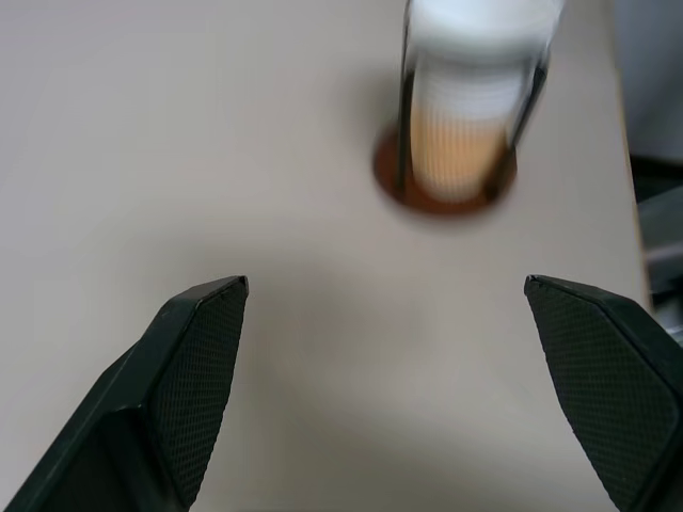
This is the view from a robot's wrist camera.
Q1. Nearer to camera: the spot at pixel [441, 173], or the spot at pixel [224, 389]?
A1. The spot at pixel [224, 389]

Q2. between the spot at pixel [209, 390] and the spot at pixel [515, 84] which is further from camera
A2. The spot at pixel [515, 84]

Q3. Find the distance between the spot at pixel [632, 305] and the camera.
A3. 7.5 centimeters

